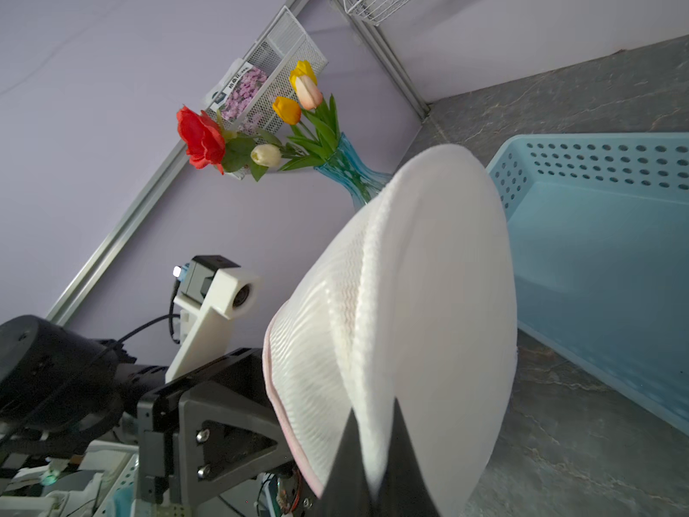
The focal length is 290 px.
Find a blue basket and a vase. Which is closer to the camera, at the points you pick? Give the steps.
Blue basket: at (645, 219), depth: about 30.9 cm
Vase: at (364, 182), depth: about 59.3 cm
Compare the depths: 30.9 < 59.3
Answer: blue basket
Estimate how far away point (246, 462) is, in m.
0.179
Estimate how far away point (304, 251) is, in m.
0.730
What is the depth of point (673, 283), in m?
0.270
